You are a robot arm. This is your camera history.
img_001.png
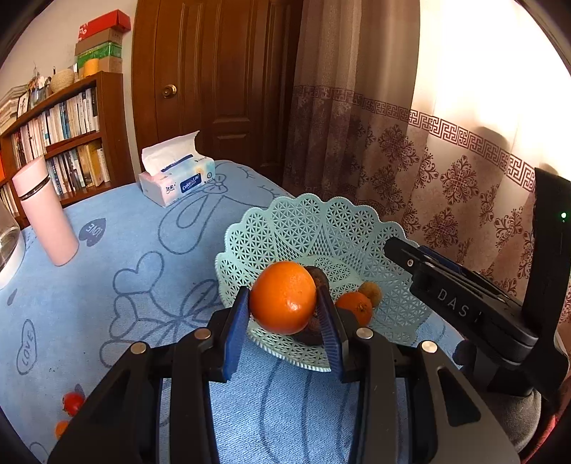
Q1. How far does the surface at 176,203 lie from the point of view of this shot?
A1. I'd say 343 mm.

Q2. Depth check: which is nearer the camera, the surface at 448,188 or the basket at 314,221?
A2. The basket at 314,221 is nearer.

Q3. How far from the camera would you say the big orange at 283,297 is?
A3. About 103 mm from the camera.

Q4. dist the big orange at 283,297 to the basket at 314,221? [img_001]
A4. Roughly 190 mm in a straight line.

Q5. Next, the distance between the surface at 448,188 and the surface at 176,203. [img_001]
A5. Roughly 637 mm in a straight line.

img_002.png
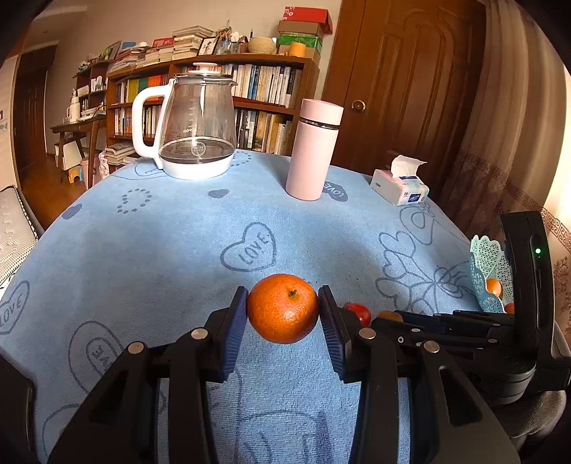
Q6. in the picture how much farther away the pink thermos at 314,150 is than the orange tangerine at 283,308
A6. Something like 210 mm.

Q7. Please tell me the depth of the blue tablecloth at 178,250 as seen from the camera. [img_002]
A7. About 212 mm from the camera.

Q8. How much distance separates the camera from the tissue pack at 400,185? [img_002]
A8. That's 404 mm.

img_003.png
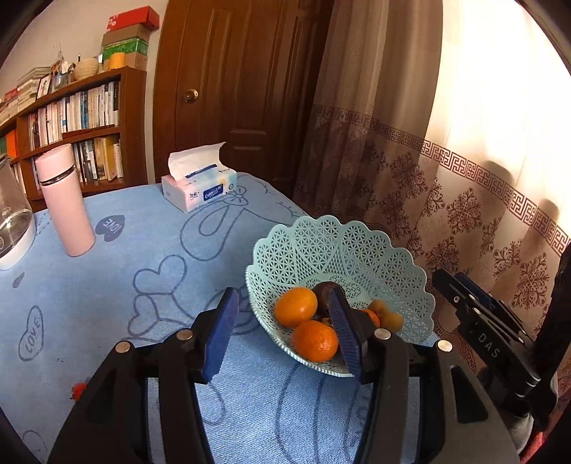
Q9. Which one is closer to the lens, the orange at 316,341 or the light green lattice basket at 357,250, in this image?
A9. Closer: the orange

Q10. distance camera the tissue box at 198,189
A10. The camera is 356 mm from the tissue box at 198,189.

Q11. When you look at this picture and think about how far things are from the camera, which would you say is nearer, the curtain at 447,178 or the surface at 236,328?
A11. The surface at 236,328 is closest.

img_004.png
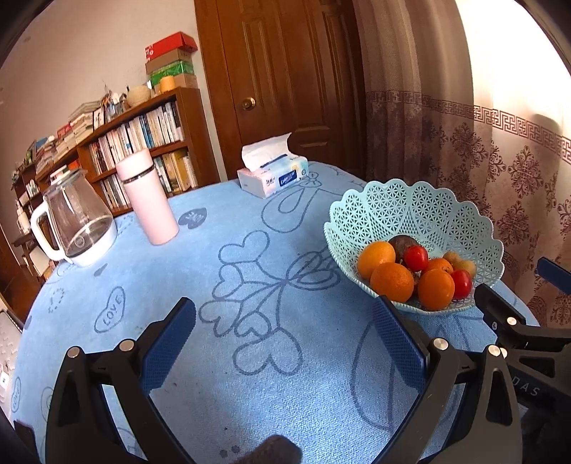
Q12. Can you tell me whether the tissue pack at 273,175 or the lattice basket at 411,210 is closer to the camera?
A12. It looks like the lattice basket is nearer.

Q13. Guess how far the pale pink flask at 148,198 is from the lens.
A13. 299 mm from the camera.

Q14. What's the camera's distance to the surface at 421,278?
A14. About 164 mm from the camera.

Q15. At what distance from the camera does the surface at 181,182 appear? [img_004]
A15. Around 1008 mm.

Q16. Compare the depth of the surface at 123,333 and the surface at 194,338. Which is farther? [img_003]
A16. My answer is the surface at 123,333.

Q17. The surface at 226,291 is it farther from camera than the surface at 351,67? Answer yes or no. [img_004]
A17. No.

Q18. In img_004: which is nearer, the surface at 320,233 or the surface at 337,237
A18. That's the surface at 337,237.

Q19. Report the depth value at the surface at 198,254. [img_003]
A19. I'd estimate 281 mm.

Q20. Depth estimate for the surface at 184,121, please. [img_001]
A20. About 894 mm.

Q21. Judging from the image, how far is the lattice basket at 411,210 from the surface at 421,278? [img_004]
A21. roughly 149 mm

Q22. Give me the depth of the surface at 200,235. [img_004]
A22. 342 mm from the camera.

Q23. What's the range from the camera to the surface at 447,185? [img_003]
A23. 446 mm, roughly.

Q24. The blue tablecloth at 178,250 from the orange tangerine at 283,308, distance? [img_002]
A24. 158 mm

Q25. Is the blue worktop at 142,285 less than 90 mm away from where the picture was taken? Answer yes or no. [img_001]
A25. No.

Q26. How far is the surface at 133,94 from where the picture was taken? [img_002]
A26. Roughly 1109 mm.

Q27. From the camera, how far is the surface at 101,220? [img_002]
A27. Close to 207 mm.

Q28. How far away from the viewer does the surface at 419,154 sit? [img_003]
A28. Maybe 642 mm.

